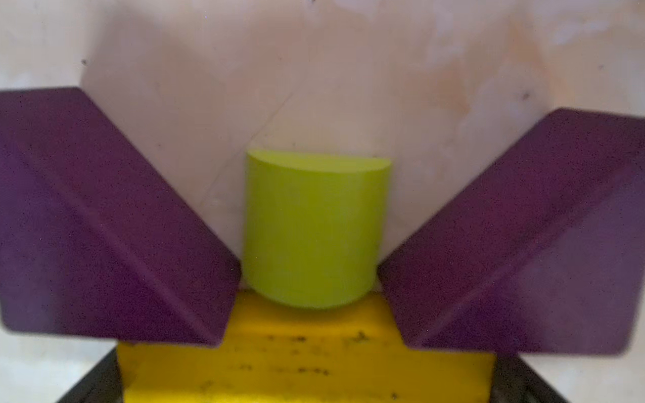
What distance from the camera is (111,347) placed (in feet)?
0.32

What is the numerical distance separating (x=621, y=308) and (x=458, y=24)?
0.06 m

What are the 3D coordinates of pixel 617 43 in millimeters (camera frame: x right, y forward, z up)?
(72, 87, 36)

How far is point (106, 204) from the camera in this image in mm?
63

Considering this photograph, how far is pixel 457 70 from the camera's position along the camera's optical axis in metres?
0.09

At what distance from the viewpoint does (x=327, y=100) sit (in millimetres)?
84

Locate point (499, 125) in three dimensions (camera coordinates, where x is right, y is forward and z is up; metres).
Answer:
(0.045, 0.090, 0.019)

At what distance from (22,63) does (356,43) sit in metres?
0.08

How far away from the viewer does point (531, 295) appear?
0.222 feet

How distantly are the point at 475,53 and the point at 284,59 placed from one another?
47 mm

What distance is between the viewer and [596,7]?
8.4cm

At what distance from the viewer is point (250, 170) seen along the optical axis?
0.08m

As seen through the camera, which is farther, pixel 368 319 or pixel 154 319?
pixel 368 319

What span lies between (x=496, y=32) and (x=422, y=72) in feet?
0.06

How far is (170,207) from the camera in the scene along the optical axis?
0.08 metres

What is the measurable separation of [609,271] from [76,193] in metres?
0.10

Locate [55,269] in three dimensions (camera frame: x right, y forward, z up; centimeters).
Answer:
(-5.0, 6.1, -1.2)

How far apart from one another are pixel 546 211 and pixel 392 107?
1.50 inches

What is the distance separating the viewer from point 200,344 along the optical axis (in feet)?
0.21

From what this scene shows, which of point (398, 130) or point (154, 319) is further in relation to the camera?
point (398, 130)
